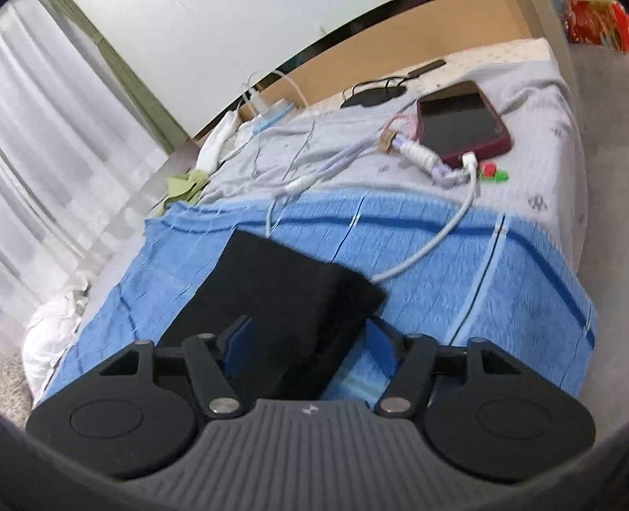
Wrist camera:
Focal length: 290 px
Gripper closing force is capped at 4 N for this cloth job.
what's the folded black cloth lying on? the blue cloth
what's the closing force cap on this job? The closing force is capped at 4 N.
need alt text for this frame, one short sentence A gripper reaches toward a folded black cloth on a bed strewn with cables and electronics.
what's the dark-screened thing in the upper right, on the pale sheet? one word phone
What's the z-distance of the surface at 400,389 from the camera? 6.2 centimeters.
